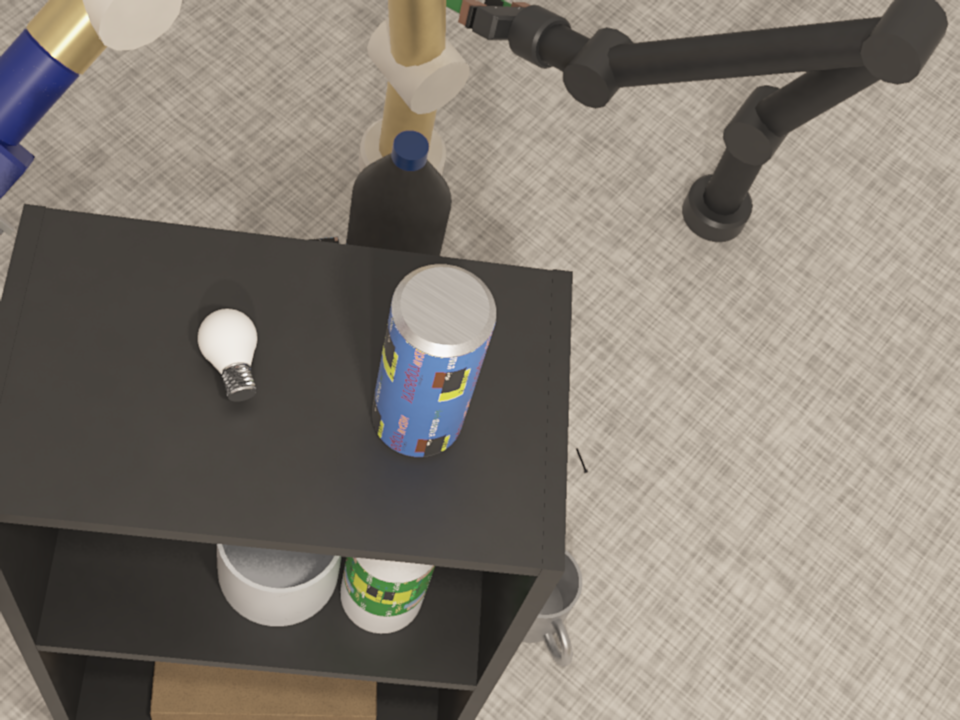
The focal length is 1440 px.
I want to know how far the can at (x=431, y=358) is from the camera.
Its depth is about 72 cm.

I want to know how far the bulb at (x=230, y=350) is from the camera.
Its depth is about 81 cm.

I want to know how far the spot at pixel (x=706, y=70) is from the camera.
Its depth is about 135 cm.

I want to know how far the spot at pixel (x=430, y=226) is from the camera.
Its depth is about 124 cm.

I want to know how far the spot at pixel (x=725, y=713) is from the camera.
Its depth is about 133 cm.

